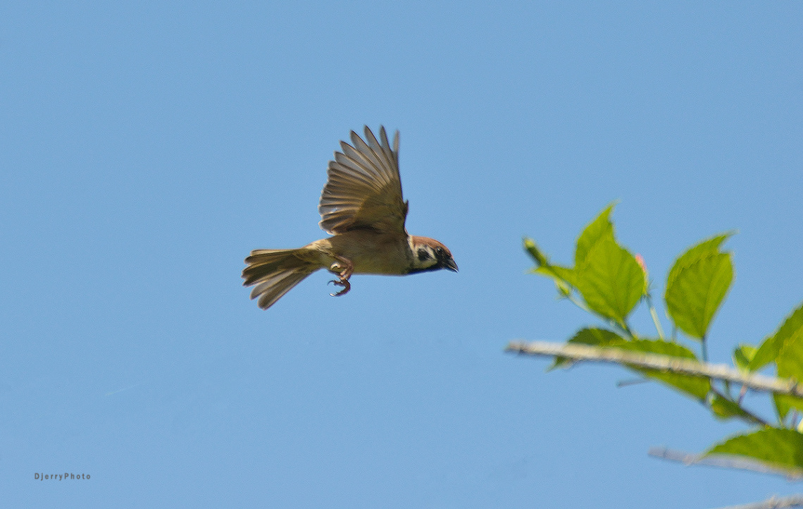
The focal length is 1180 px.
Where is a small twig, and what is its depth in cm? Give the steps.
Location: (654, 316)
Edges: (647, 293), (661, 338)
Span in the image = √((661 − 647)² + (338 − 293)²) = 47 px
True span ≈ 3.0 cm
Depth = focal length × true span ÷ span in the image = 1180 × 3.0 ÷ 47 = 75.3 cm
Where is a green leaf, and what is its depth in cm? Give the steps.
Location: (668, 377)
Edges: (627, 341), (707, 393)
Span in the image = √((707 − 627)² + (393 − 341)²) = 95 px
True span ≈ 5.8 cm
Depth = focal length × true span ÷ span in the image = 1180 × 5.8 ÷ 95 = 72.0 cm
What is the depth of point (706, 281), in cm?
72.1
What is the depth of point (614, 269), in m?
0.729
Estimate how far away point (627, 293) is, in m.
0.731
